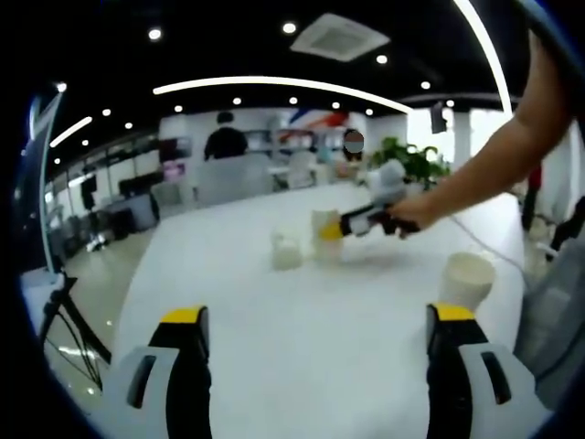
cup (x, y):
column 324, row 235
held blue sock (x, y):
No held blue sock visible
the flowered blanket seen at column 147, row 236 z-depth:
Not in the image
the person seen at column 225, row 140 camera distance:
2.02m
